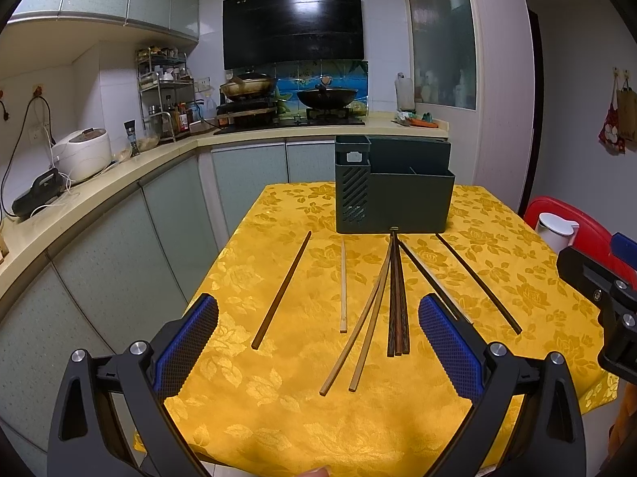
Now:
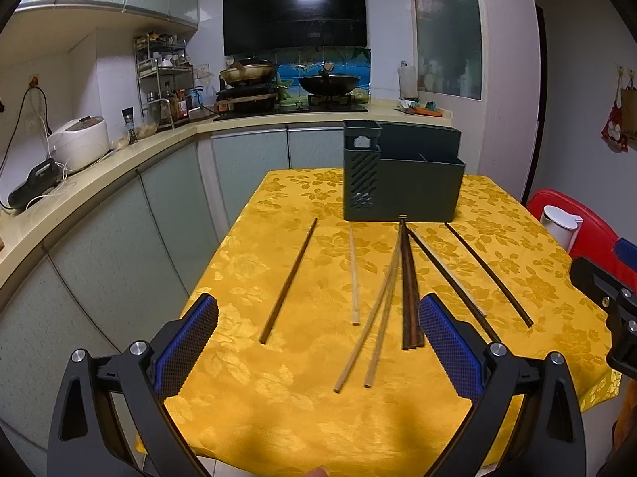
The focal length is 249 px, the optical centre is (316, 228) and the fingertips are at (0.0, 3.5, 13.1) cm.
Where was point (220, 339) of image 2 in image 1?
[216, 345]
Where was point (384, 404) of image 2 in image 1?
[368, 408]
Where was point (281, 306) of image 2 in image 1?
[274, 315]
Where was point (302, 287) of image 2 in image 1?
[295, 297]
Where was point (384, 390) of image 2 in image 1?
[369, 395]
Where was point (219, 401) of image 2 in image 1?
[212, 402]
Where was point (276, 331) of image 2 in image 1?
[268, 338]
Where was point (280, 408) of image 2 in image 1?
[269, 409]
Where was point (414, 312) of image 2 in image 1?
[400, 321]
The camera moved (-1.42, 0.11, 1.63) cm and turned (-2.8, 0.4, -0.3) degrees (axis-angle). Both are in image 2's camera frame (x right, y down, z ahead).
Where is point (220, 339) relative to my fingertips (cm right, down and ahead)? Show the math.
Same point in image 1: (216, 345)
Lens distortion: too large to triangulate
Depth by eye ≈ 23.5 cm
Right of the camera ≈ -10.3 cm
Down from the camera ≈ 12.0 cm
From the fingertips = (right, down, depth) − fingertips = (-10.3, 12.0, 23.5) − (0.0, 3.5, 13.1) = (-10.3, 8.5, 10.4) cm
Between the fingers? no
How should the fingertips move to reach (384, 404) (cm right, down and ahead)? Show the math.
Same point in image 1: (368, 408)
Lens distortion: too large to triangulate
Depth by eye ≈ 17.1 cm
Right of the camera ≈ 5.9 cm
Down from the camera ≈ 15.4 cm
From the fingertips = (right, down, depth) − fingertips = (5.9, 15.4, 17.1) − (0.0, 3.5, 13.1) = (5.9, 11.9, 4.0) cm
Between the fingers? no
